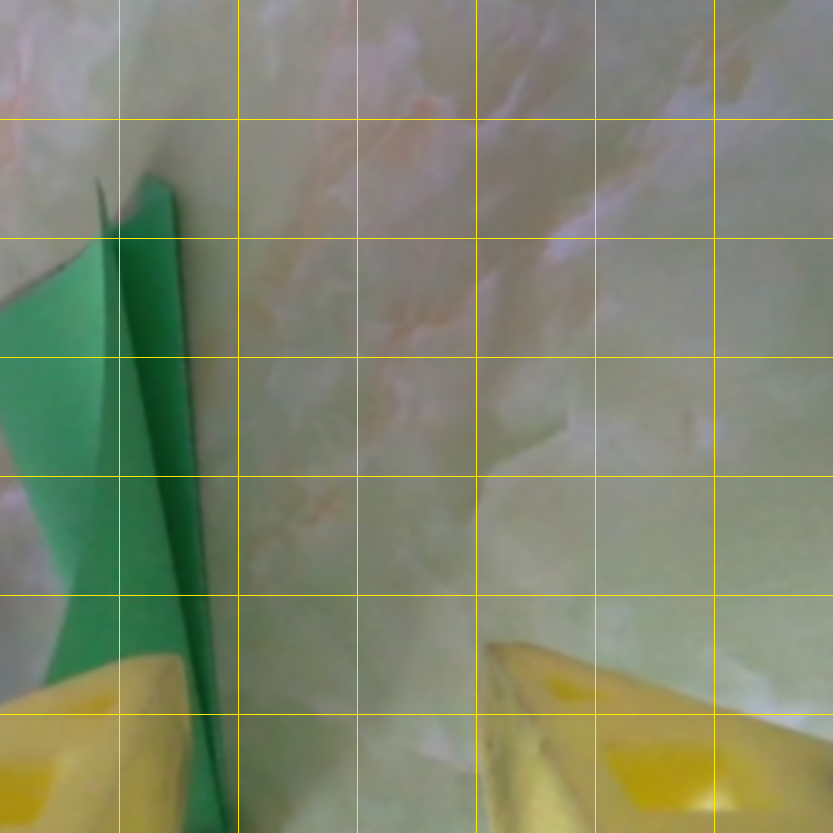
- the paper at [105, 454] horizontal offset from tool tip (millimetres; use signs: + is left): 48
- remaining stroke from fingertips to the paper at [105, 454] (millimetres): 99
